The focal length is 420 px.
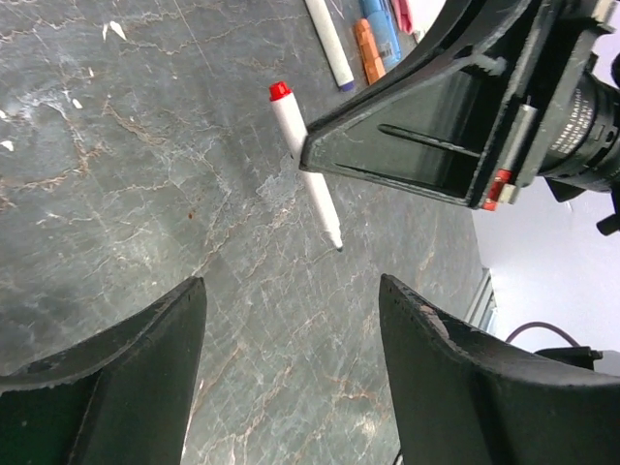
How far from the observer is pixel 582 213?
648mm

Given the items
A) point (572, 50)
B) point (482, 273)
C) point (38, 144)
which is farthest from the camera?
point (482, 273)

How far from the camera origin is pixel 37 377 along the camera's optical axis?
0.213ft

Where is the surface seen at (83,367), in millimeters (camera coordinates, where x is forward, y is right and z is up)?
(73, -40, -24)

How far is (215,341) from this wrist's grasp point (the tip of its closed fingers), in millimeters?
73

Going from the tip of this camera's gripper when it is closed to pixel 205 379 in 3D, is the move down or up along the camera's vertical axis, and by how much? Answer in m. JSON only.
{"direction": "down", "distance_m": 0.049}

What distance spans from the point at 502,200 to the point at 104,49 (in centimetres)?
18.5

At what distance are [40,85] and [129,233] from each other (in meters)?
0.06

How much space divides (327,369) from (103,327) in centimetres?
16.4

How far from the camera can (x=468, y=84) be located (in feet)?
0.60

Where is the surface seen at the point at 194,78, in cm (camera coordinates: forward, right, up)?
(20.9, -5.9, 7.7)

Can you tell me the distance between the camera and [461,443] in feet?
0.24

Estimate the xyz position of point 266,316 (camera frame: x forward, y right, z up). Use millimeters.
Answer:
(235, -24, -47)

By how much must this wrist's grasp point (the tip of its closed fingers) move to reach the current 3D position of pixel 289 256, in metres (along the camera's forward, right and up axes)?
(0.110, -0.006, 0.004)

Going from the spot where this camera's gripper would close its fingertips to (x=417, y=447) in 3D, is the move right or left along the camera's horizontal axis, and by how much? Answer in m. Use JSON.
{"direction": "right", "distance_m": 0.032}

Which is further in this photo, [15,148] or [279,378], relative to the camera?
[279,378]

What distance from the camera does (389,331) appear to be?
0.13 meters

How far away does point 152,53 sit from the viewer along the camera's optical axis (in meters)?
0.19

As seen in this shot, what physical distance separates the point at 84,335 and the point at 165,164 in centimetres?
8.0

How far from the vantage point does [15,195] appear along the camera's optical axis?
0.14 metres

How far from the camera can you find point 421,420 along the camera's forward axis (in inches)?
3.84

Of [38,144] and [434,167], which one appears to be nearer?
[38,144]

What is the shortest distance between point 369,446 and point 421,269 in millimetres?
199

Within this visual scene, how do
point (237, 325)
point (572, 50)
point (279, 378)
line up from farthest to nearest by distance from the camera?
point (279, 378) → point (237, 325) → point (572, 50)

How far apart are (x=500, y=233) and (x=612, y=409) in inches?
28.77

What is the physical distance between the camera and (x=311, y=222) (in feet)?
0.93

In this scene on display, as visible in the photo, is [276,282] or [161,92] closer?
[161,92]
